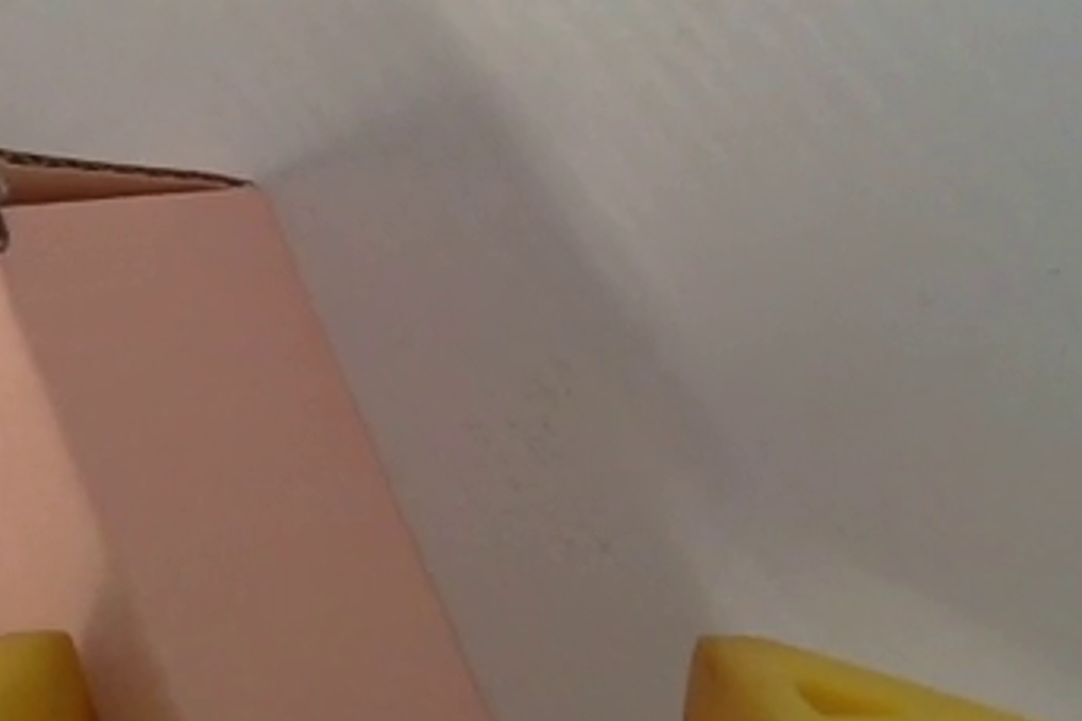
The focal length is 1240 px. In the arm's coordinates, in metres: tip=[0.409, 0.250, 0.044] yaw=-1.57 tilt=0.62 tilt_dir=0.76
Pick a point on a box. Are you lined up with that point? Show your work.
Box: at (223, 539)
Spot straight below the gripper: (525, 579)
Offset right in the picture ≈ -0.014 m
Offset up in the picture ≈ 0.010 m
Picture right, in the arm's axes = (cos(yaw), sin(yaw)) = (cos(-1.57), sin(-1.57)) = (0.001, -1.000)
Picture up, in the arm's axes = (-sin(yaw), cos(yaw)) = (1.000, 0.001)
Move = offset right × picture right + offset up × picture up = -0.014 × (0.001, -1.000) + 0.010 × (1.000, 0.001) = (0.010, 0.014) m
Target = tip + move = (0.409, 0.250) + (0.010, 0.014) = (0.419, 0.264) m
Length of the move = √(0.010² + 0.014²) = 0.017 m
Lined up (within 0.02 m)? 0.017 < 0.02, so yes
